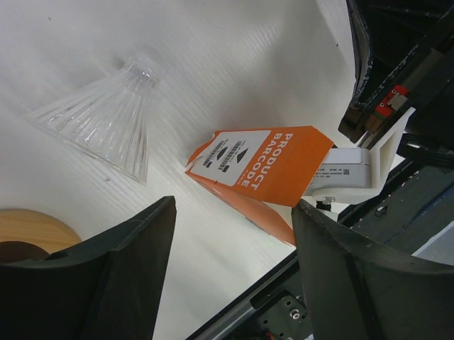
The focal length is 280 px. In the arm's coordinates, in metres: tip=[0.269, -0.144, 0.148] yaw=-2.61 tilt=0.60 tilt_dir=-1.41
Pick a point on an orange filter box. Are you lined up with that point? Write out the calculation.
Orange filter box: pixel (252, 168)
Going straight down, the gripper lands at: (217, 179)
Gap right in the image ≈ 0.018 m
Gap up in the image ≈ 0.014 m
Image right, in the arm's axes = (cos(yaw), sin(yaw)) = (cos(-2.61), sin(-2.61)) = (-0.862, -0.507)
Image up, in the arm's axes = (-sin(yaw), cos(yaw)) = (0.507, -0.862)
Move = gap right × image right + gap up × image up = 0.018 × (-0.862, -0.507) + 0.014 × (0.507, -0.862) = (-0.008, -0.021) m
Goal = tip + move = (0.269, -0.144) + (-0.008, -0.021) = (0.261, -0.165) m
Length of the move = √((-0.008)² + (-0.021)²) = 0.022 m
Lined up (within 0.02 m)? 0.022 ≥ 0.02, so no
